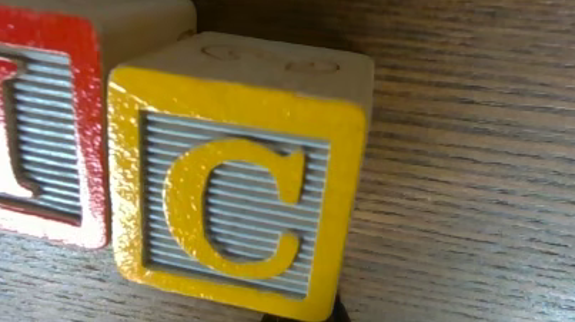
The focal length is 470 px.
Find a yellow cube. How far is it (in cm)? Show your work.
Pixel: (238, 111)
Endpoints: (109, 154), (354, 190)
Apparent size = √((354 - 109)² + (190 - 154)²) = 248 px
True size ≈ 2.9 cm
Depth = focal length · true size / apparent size = 470 · 2.9 / 248 = 5.5 cm
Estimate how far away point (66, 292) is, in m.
0.109
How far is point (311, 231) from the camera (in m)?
0.055
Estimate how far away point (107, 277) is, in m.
0.105
